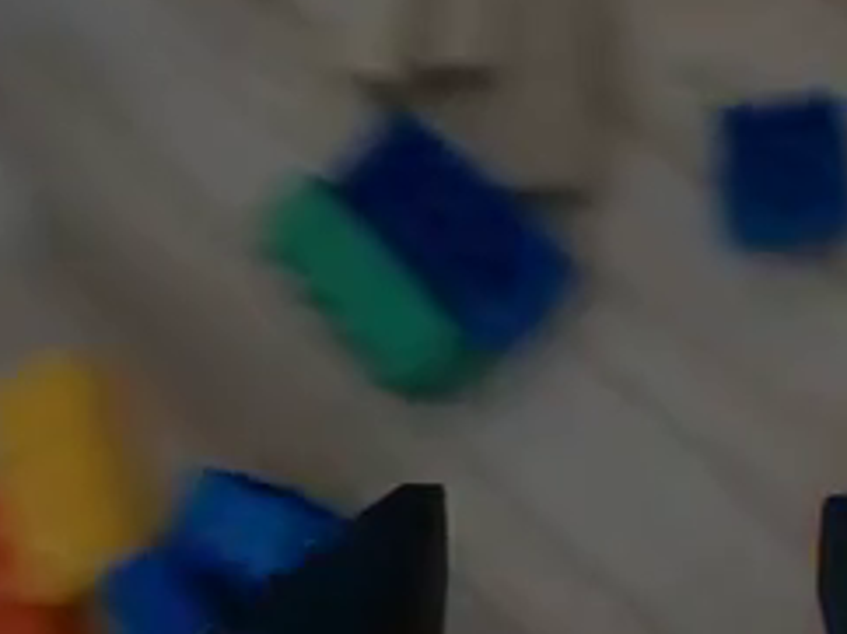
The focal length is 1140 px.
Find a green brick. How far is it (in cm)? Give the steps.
Pixel: (369, 295)
Edges: (283, 198), (447, 389)
Size in pixels = sqrt((447 - 283)^2 + (389 - 198)^2) = 252 px
Real size: about 6.6 cm
Depth = focal length * real size / size in pixels = 1140 * 6.6 / 252 = 29.9 cm
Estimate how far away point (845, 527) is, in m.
0.100
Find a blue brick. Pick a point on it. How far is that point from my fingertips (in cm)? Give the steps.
Where the fingertips would meet: pixel (648, 527), depth: about 10.9 cm
Blue brick: pixel (446, 218), depth: about 28.9 cm
Forward = object depth - fingertip depth = 28.9 - 10.9 = 18.0 cm
Right of the fingertips: about -3.4 cm
Down from the fingertips: about -4.8 cm
Straight-line distance = sqrt(forward^2 + right^2 + down^2) = sqrt(18.0^2 + (-3.4)^2 + (-4.8)^2) = 18.9 cm
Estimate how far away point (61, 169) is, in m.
0.354
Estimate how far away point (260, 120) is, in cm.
33.9
